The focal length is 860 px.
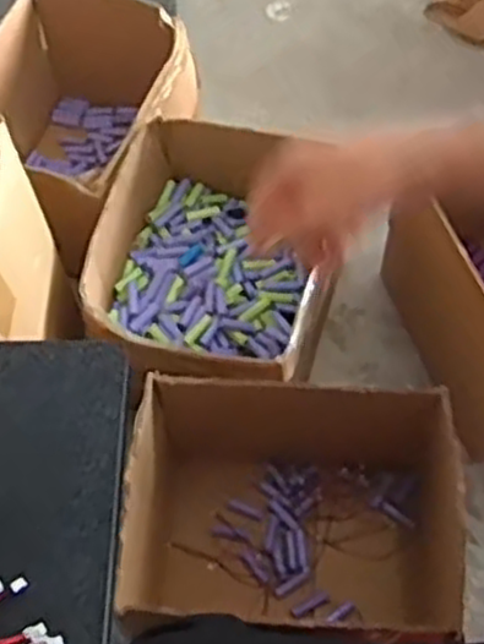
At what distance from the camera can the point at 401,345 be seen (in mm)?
1366

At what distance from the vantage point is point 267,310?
1270mm

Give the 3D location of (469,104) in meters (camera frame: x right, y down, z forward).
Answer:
(0.453, -0.433, 1.729)

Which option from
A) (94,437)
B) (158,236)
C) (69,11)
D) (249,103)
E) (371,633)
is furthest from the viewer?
(249,103)

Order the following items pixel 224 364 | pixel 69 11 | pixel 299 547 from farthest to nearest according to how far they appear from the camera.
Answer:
pixel 69 11 → pixel 299 547 → pixel 224 364

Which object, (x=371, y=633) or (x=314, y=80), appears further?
(x=314, y=80)

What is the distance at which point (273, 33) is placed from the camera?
5.645ft

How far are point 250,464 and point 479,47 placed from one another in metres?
0.975

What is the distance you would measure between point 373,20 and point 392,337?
2.251 ft

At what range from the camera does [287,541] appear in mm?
1199

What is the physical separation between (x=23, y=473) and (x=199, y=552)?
789 mm

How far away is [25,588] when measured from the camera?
0.421 metres

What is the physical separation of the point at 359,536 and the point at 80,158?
33.53 inches

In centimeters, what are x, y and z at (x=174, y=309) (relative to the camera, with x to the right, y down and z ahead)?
(-9.8, -1.9, 125.0)

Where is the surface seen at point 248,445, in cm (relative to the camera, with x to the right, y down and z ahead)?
(0.8, 17.5, 122.4)

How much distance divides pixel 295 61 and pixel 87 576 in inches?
56.58

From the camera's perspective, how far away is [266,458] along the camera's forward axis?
1242 mm

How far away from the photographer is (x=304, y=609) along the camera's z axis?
3.836 feet

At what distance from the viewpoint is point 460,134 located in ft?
1.451

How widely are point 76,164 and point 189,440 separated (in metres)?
0.629

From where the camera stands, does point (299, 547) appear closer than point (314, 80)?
Yes

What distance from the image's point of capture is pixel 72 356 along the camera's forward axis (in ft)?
1.595

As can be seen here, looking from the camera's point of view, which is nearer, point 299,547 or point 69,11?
point 299,547
